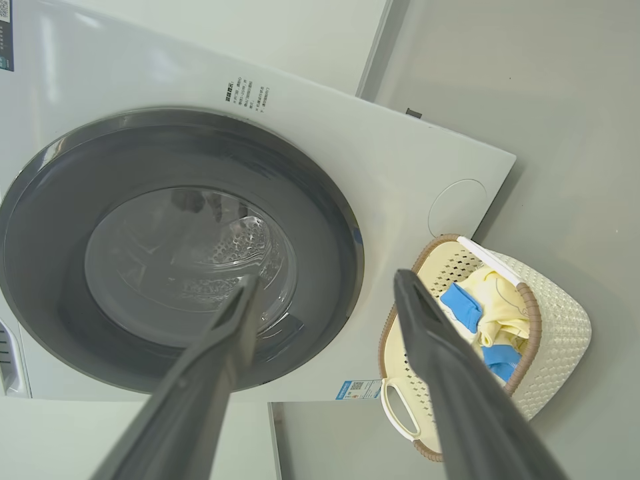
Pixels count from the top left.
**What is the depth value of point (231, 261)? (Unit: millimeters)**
545

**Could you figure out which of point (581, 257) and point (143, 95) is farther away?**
point (581, 257)

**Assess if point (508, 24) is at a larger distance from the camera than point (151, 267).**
Yep.

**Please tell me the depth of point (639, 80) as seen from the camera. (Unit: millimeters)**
396

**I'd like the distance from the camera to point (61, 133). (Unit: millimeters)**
361

